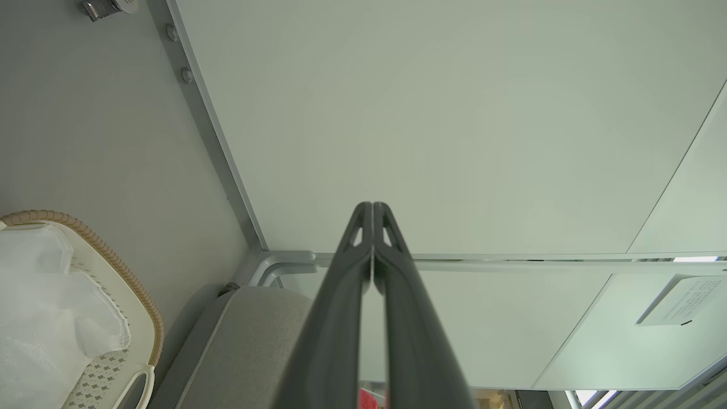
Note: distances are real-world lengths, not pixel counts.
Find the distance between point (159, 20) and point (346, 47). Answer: 16.2 inches
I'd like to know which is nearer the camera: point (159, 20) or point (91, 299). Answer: point (91, 299)
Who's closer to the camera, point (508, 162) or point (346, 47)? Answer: point (346, 47)
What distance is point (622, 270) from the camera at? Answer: 32.9 inches
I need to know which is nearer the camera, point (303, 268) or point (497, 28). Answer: point (497, 28)
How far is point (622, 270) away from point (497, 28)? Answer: 33.2 inches
